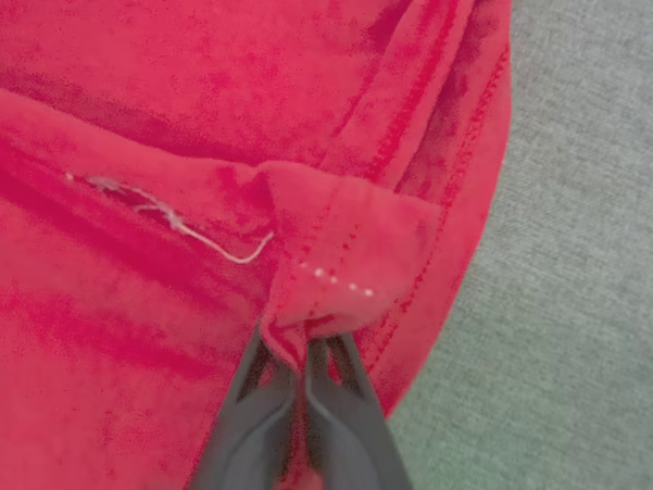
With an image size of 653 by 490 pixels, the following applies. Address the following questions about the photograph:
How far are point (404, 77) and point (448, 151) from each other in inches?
0.90

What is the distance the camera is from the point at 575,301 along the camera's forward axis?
150 mm

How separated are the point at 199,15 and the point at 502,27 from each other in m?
0.085

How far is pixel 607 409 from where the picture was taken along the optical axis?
146 mm

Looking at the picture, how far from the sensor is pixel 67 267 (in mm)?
133

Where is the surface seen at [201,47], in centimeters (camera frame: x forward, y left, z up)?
(14.9, 3.6, 5.7)

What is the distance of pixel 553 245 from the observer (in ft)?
0.498

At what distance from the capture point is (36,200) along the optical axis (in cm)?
13.7

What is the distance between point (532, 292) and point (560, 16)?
8.4 cm

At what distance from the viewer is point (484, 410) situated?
145 millimetres

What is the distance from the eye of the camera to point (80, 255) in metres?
0.134

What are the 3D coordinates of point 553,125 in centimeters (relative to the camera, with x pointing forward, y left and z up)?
(15.7, -6.5, 3.4)

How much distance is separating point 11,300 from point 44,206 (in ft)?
0.084

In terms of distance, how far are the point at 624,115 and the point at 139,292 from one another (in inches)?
5.67

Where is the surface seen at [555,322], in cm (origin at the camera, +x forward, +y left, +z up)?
(14.9, -6.1, -2.1)

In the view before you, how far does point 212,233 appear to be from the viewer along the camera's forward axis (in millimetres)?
130

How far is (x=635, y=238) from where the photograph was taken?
0.153 meters

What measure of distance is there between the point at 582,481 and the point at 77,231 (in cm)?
14.5
